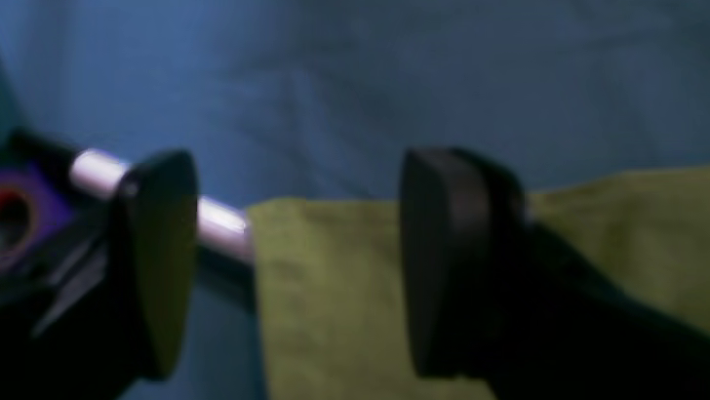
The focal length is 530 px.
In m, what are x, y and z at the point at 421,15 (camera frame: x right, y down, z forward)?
(0.030, -0.084, 0.252)

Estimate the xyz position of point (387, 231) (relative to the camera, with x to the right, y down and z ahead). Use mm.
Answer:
(13, 14, 221)

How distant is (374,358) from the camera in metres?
0.21

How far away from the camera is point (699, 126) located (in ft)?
0.72

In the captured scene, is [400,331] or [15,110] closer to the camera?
[400,331]

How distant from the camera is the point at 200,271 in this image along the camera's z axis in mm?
227

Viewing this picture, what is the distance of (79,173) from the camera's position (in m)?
0.23

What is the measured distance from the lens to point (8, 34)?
0.27 m

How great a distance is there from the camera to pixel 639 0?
24.1 centimetres

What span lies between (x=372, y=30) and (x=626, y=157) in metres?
0.12

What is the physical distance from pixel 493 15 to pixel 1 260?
24.2 centimetres

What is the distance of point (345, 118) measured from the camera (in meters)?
0.24

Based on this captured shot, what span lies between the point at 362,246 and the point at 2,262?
0.15 meters

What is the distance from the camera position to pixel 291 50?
0.25 meters

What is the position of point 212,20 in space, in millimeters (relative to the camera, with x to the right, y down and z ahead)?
(-71, -88, 264)

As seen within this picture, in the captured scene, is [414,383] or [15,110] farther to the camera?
[15,110]

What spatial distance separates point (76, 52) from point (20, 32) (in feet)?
0.12

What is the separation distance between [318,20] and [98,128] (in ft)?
0.39

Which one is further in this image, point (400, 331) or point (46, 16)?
point (46, 16)

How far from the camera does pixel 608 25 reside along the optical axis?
23.9cm

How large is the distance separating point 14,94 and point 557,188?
26.2 cm
